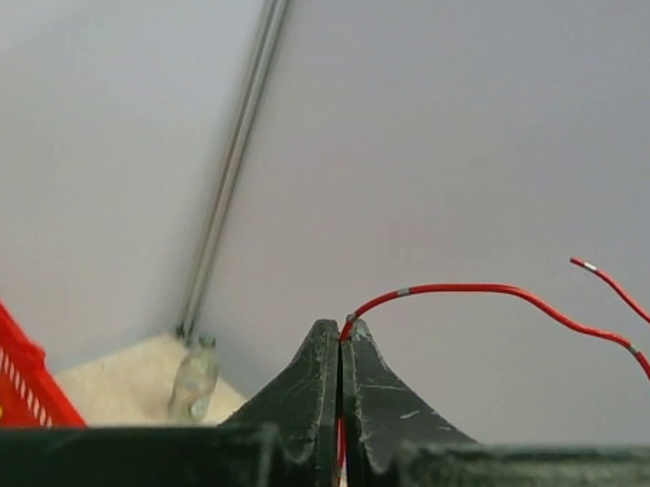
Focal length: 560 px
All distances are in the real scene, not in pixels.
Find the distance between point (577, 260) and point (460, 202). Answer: roughly 18.1 cm
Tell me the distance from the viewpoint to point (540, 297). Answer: roughly 76.8 cm
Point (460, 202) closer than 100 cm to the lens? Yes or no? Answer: yes
